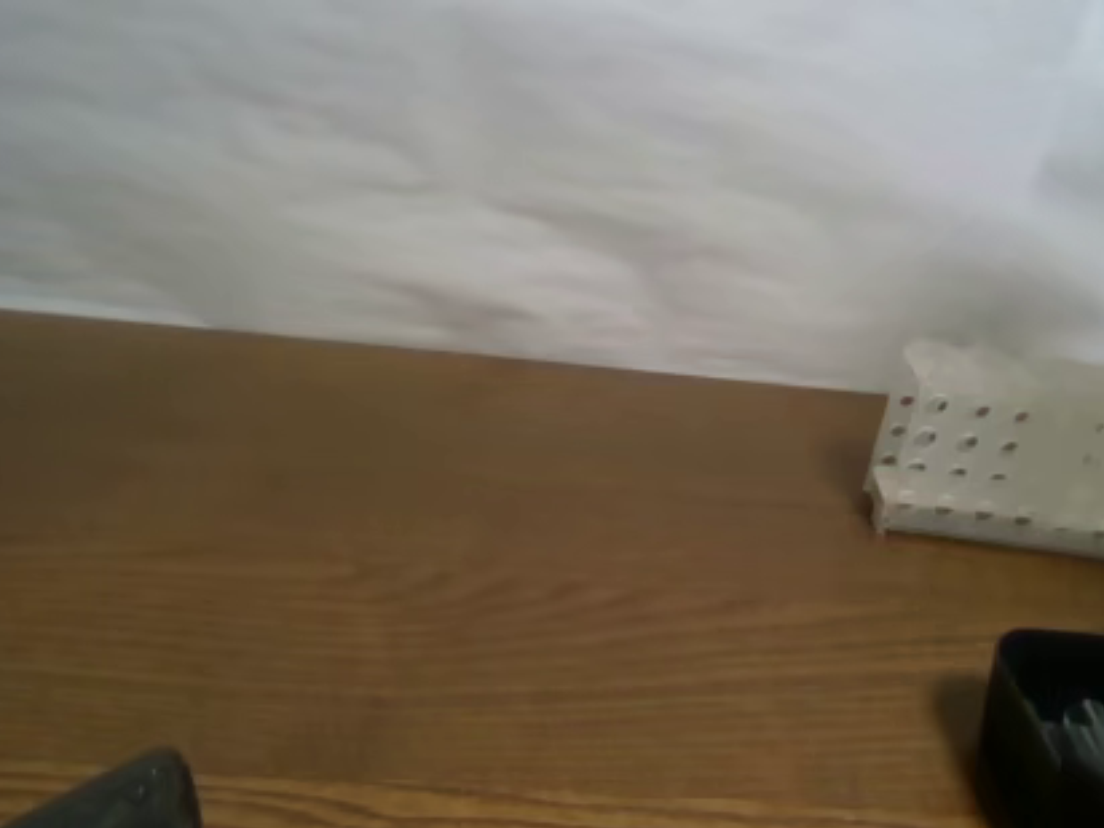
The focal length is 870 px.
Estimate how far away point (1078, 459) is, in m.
0.467
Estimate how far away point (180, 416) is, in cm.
51.0
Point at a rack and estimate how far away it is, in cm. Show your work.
Location: (1057, 462)
Edge pixels: (1064, 552), (1065, 359)
Span in pixels = √((1065 - 1064)² + (552 - 359)²) = 193 px
Physical span ≈ 10.8 cm
Distance from the camera = focal length · physical span / span in pixels = 870 · 10.8 / 193 = 48.7 cm
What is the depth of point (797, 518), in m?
0.485
